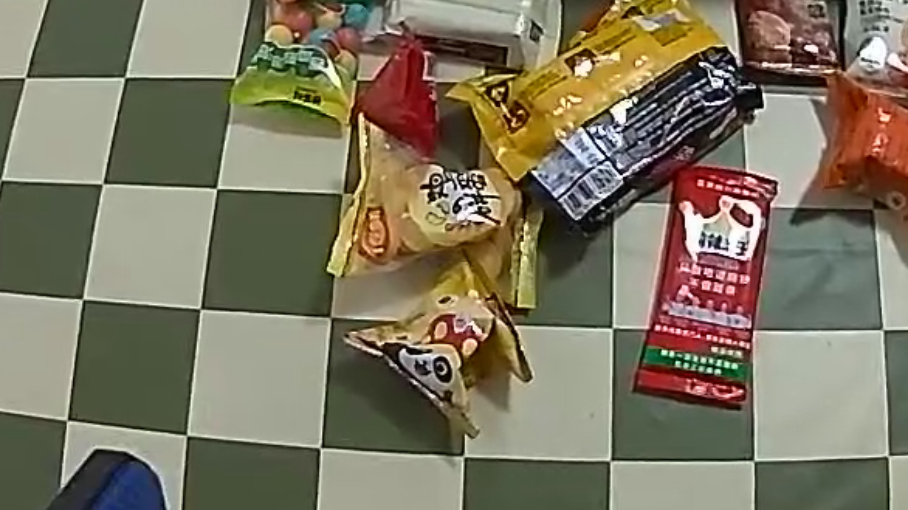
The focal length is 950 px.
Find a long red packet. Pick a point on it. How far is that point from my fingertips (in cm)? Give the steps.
Where the fingertips would meet: at (550, 426), depth ≈ 13.1 cm
Long red packet: at (704, 287), depth ≈ 52.8 cm
Forward = object depth - fingertip depth = 52.8 - 13.1 = 39.7 cm
Right of the fingertips ≈ 8.6 cm
Down from the fingertips ≈ 2.7 cm
Total distance = √(forward² + right² + down²) = √(39.7² + 8.6² + 2.7²) = 40.7 cm
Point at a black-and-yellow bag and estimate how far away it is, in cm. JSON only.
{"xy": [623, 92], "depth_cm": 53.8}
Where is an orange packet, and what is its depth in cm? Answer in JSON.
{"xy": [891, 148], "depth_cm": 52.7}
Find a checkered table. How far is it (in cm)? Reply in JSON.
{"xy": [81, 270], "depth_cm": 53.0}
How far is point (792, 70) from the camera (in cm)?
58.2
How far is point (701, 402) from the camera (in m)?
0.509
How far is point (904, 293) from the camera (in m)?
0.535
